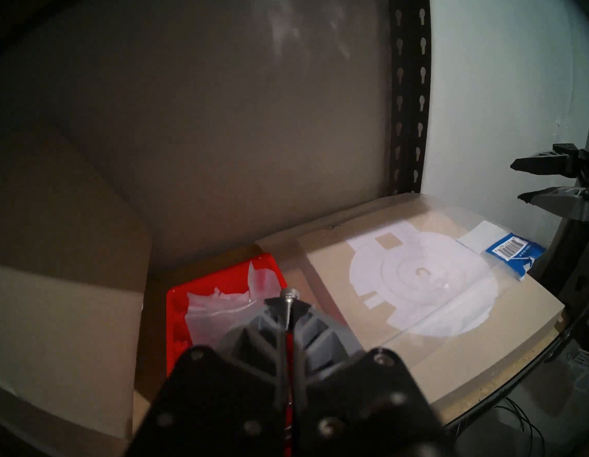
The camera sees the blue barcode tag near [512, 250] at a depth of 8.8 inches.
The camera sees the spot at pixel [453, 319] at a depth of 7.3 inches.
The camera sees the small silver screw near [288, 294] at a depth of 5.1 inches.
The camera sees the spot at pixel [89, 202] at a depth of 8.3 inches.
